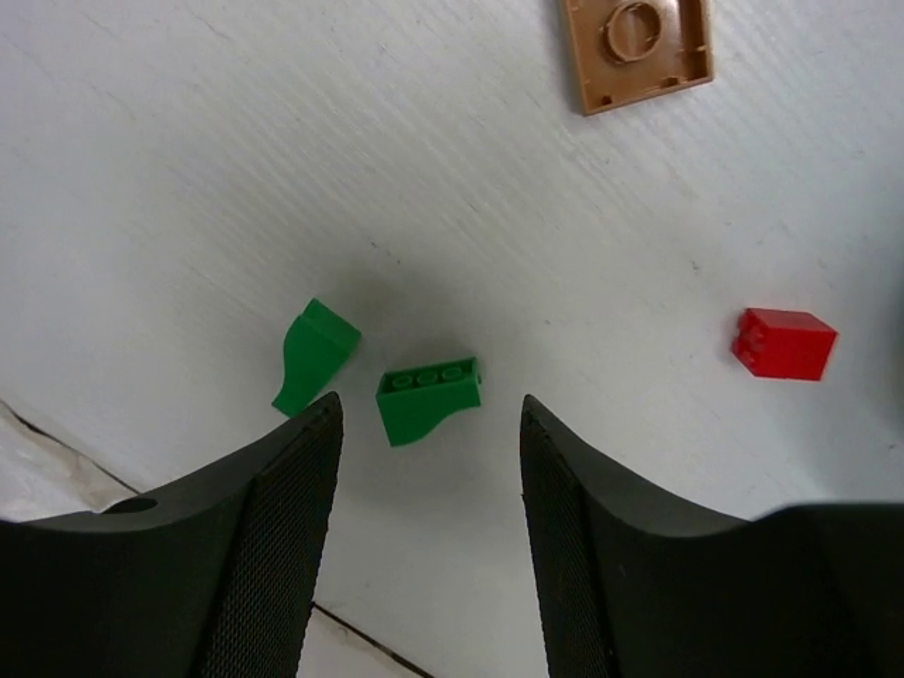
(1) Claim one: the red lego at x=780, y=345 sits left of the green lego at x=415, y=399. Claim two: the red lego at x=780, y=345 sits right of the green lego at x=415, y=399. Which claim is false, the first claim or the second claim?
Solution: the first claim
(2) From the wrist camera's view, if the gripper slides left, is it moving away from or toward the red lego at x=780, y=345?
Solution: away from
